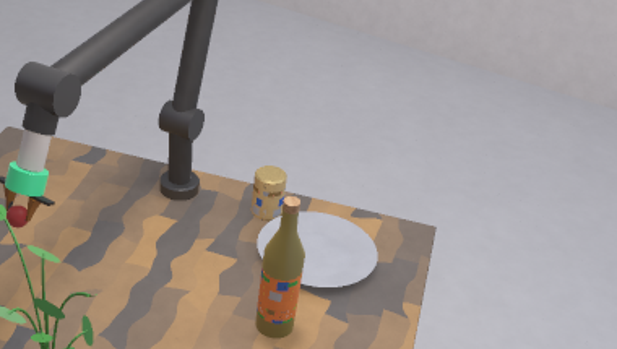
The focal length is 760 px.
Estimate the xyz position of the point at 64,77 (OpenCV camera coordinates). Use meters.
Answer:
(-0.391, -0.157, 1.194)

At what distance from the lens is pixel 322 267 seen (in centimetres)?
166.3

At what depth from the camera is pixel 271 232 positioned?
5.657 ft

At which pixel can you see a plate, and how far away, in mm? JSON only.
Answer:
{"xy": [328, 249], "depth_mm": 1719}

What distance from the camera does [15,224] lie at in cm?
125.5

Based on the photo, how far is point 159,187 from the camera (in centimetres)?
182.0

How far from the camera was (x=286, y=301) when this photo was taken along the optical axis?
1.417 meters

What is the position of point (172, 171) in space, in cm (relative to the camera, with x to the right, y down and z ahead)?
(-32.3, -0.9, 178.5)

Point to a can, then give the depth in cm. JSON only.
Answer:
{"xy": [268, 192], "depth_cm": 173.8}

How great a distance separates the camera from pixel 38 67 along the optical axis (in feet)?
3.975

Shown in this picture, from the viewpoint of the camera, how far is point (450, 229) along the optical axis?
9.624 feet

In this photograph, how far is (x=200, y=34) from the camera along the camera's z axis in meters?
1.660

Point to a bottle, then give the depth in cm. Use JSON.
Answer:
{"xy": [281, 275], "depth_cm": 137.9}
